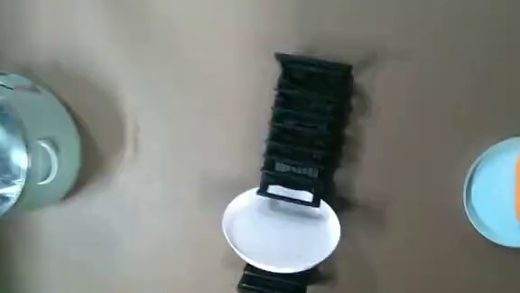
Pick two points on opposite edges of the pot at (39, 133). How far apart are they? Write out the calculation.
Actual size ≈ 21.3 cm
Edge pixels: (40, 87), (40, 206)
Size in pixels = 206 − 87 = 119 px
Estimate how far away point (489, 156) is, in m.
0.582
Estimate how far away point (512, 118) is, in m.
0.574
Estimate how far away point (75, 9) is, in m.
0.637
